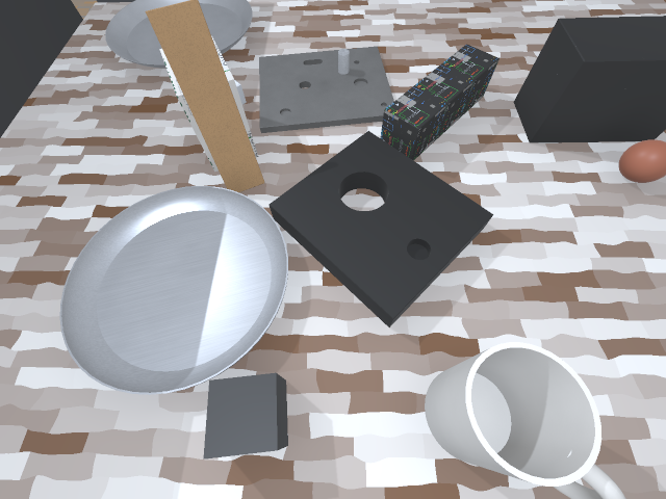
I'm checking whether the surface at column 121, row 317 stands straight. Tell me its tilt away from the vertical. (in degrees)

About 90 deg

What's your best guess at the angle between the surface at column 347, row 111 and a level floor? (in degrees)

About 0 deg

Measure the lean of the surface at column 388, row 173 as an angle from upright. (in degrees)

About 90 deg

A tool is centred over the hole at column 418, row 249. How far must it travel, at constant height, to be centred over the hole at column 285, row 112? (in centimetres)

About 24 centimetres

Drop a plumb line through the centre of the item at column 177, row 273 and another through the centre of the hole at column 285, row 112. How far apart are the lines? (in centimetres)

About 24 centimetres

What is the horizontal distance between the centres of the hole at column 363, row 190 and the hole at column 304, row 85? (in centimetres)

About 20 centimetres

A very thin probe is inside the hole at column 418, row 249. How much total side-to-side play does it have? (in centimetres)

About 2 centimetres

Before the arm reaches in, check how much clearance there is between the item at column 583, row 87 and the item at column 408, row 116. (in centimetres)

About 4 centimetres

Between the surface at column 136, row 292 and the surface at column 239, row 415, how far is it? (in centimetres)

About 16 centimetres

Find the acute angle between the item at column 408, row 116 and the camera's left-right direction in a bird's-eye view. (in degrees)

About 47 deg

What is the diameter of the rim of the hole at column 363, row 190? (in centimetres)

About 5 centimetres

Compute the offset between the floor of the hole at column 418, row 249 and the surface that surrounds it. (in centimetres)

About 1 centimetre

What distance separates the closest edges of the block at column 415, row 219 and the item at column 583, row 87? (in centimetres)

About 14 centimetres

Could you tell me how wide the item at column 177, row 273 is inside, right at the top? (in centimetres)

About 19 centimetres

